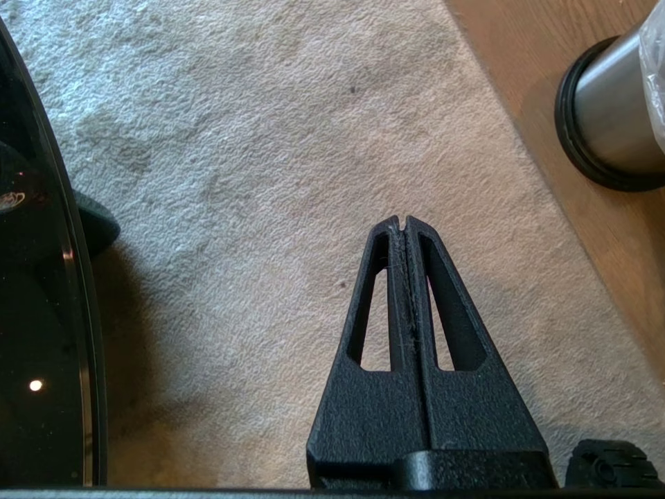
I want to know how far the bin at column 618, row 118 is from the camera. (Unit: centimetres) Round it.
~55cm
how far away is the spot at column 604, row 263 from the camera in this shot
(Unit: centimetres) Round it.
~64cm
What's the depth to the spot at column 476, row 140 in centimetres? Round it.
~66cm
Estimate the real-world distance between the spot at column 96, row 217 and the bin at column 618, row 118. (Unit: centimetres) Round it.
~67cm
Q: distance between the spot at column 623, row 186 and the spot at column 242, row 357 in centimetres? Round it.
~61cm
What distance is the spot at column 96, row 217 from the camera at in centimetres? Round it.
~58cm
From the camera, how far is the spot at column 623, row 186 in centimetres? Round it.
~63cm
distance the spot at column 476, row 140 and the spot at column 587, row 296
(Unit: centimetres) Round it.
~28cm
